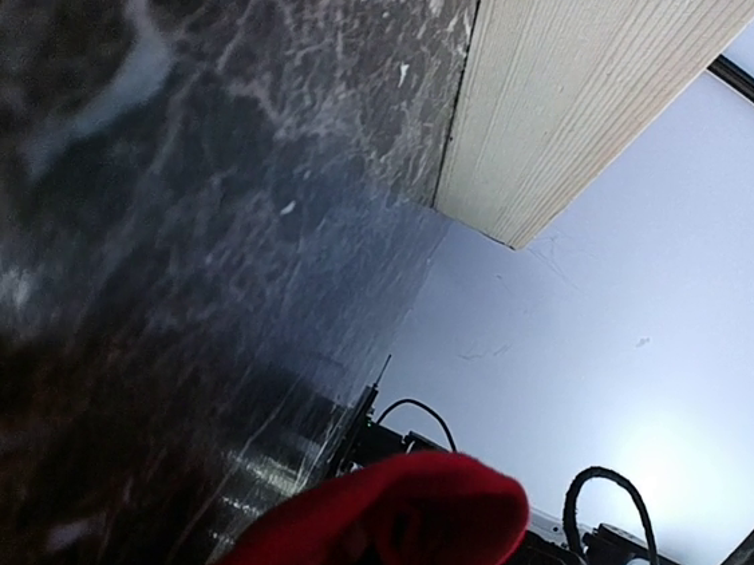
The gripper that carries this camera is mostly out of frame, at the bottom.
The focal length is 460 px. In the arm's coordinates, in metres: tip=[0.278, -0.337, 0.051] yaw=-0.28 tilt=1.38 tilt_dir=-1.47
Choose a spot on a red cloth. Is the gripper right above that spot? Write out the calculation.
Red cloth: pixel (465, 512)
Going straight down, the gripper lands at: (237, 466)
Offset right in the image ≈ 0.018 m
Offset up in the image ≈ 0.011 m (measured in the arm's xy plane; from this camera angle, the point appears below the landing spot)
Image right, in the arm's axes = (cos(yaw), sin(yaw)) = (cos(-0.28), sin(-0.28)) = (0.961, -0.276)
Image up, in the arm's axes = (-sin(yaw), cos(yaw)) = (0.276, 0.961)
Move = offset right * image right + offset up * image up = 0.018 * (0.961, -0.276) + 0.011 * (0.276, 0.961) = (0.020, 0.006) m
Target = tip + move = (0.278, -0.337) + (0.020, 0.006) = (0.298, -0.331) m
Length of the move = sqrt(0.020^2 + 0.006^2) = 0.021 m
Lined up (within 0.02 m)? 0.021 >= 0.02, so no
